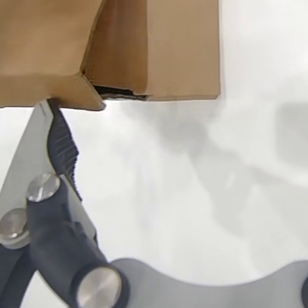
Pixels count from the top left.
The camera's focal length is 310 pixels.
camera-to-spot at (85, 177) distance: 28.0 cm
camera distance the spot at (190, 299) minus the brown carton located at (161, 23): -7.7 cm
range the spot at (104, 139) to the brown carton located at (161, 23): 13.4 cm
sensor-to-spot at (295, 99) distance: 17.8 cm
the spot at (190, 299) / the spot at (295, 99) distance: 14.6 cm
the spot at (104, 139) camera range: 26.3 cm
